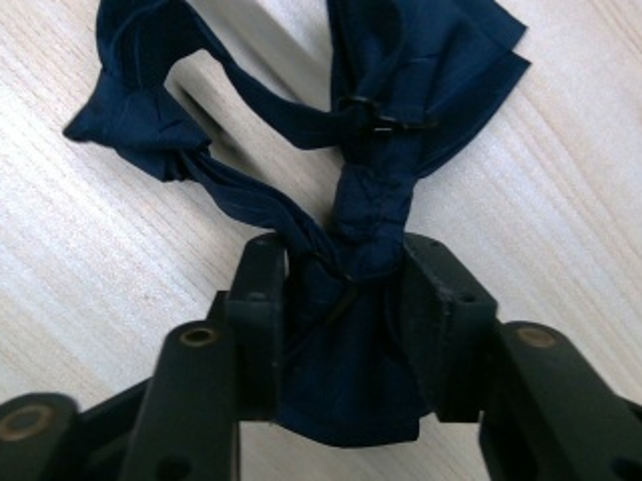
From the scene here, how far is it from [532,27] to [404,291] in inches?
3.17

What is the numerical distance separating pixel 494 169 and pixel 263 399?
85mm

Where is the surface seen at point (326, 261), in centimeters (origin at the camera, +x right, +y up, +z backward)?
(0.1, -0.4, -9.0)

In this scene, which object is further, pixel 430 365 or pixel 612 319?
pixel 612 319

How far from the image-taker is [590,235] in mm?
122

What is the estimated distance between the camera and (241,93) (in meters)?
0.105

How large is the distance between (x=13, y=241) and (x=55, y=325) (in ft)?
0.076

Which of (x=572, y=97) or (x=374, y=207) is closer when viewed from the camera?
(x=374, y=207)

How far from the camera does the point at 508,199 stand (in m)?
0.118

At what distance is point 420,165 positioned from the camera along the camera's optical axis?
0.091 m

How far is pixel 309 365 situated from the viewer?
0.303ft

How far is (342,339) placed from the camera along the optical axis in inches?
3.63

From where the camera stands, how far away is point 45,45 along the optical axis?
0.332ft

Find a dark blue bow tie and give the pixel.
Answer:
(420,69)

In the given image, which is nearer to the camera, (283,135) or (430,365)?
(430,365)

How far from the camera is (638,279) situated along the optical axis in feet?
0.409

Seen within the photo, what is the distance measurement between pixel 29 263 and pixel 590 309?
0.149m

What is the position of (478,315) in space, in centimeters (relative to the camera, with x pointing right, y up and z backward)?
(2.5, -1.2, -7.1)
